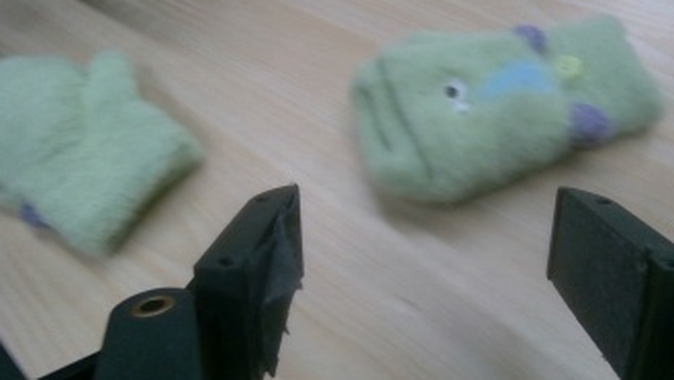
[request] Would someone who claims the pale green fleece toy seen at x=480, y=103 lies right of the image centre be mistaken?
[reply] No
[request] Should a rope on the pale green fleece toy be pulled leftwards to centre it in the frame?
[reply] Yes
